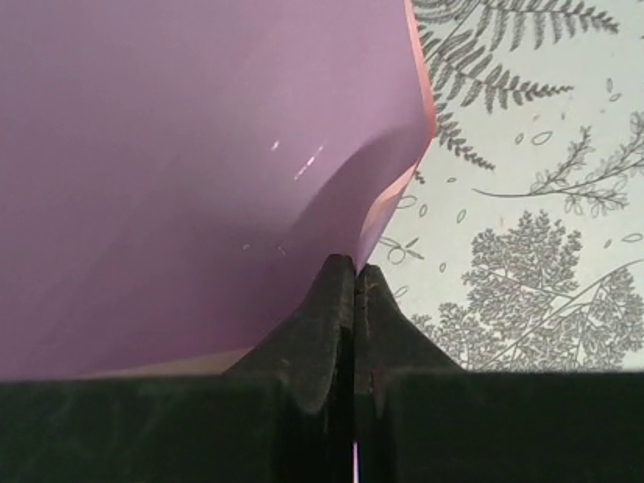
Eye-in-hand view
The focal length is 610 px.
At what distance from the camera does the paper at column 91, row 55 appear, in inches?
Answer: 8.2 in
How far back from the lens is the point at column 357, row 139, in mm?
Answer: 220 mm
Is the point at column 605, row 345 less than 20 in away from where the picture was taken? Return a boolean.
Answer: true
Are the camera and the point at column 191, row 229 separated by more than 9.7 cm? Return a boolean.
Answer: true
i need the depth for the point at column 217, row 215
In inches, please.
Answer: 8.8 in
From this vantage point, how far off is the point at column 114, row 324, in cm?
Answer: 23.0 cm
